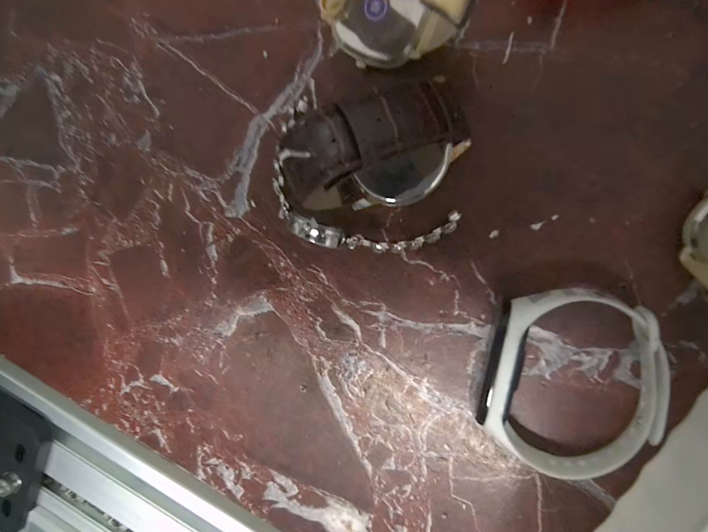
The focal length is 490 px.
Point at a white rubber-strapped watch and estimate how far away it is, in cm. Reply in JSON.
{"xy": [522, 311], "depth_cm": 17.3}
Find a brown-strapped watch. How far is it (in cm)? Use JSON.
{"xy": [368, 151], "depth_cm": 13.3}
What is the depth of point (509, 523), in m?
0.207
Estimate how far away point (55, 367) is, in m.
0.257
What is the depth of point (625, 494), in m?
0.185
